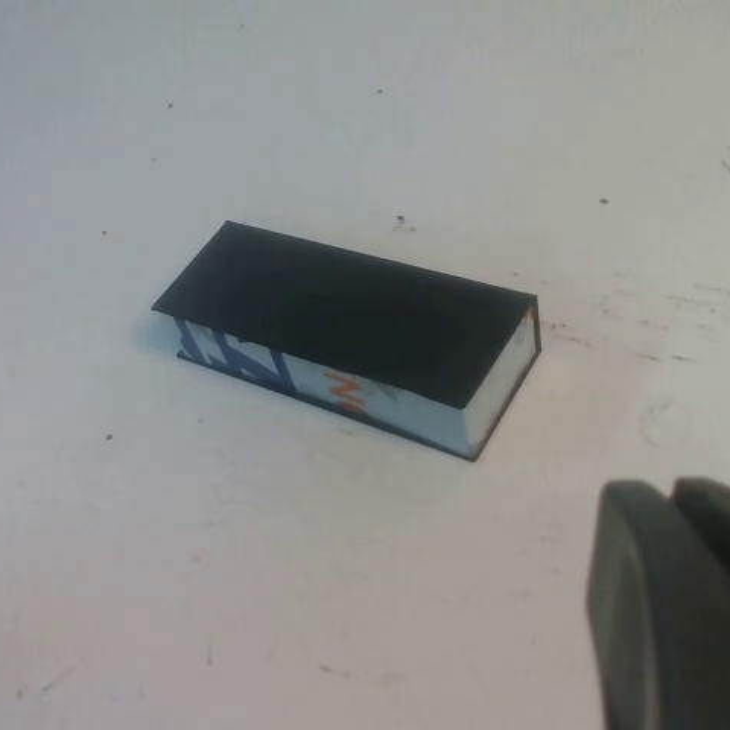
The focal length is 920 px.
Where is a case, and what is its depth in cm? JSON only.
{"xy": [350, 327], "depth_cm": 42.3}
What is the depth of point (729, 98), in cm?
52.7
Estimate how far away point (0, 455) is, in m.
0.489
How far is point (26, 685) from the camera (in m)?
0.390
